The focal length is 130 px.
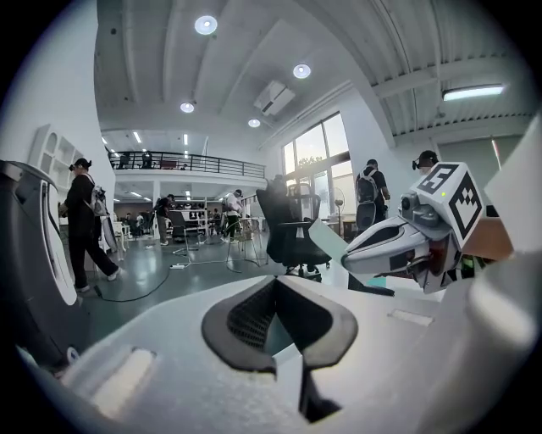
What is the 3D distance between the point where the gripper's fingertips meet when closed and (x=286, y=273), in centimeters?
156.8

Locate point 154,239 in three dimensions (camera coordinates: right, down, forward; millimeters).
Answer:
(-4369, 934, 3712)

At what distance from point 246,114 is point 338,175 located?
488.4 centimetres

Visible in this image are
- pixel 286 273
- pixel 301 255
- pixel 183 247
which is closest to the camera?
pixel 301 255

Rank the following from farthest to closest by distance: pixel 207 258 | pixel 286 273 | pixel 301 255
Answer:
pixel 207 258 > pixel 286 273 > pixel 301 255

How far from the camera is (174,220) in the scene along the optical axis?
2.408m

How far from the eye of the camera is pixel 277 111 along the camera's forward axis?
4396 millimetres

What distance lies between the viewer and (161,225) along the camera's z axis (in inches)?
118.52

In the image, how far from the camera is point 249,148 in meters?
6.300

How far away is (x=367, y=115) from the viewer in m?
2.665

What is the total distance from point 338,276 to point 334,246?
5.429ft

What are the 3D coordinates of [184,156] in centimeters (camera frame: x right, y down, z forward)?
(-399.9, -263.9, 484.7)

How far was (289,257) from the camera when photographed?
36.76 inches

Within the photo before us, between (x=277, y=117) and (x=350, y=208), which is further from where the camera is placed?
(x=277, y=117)

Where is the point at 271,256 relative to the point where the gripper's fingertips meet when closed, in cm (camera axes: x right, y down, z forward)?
(-1.5, 31.4, 97.1)

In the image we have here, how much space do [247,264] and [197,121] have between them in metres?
6.389

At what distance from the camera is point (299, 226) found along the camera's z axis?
900 millimetres

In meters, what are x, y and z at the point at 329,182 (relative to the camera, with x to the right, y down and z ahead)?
(2.090, -1.152, 4.338)

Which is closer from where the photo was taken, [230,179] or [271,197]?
[271,197]

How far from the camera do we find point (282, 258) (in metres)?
0.947

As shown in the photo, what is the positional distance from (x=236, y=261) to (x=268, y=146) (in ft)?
20.480

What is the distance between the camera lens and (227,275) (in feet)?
5.227

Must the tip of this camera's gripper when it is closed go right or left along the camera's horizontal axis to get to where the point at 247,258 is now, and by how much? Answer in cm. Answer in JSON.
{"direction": "left", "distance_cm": 46.2}

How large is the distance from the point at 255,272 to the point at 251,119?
569.5 centimetres

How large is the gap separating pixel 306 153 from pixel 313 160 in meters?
0.543

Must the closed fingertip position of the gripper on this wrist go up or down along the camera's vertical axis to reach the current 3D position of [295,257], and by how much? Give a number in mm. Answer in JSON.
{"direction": "down", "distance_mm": 271}

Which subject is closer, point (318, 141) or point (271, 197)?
point (271, 197)
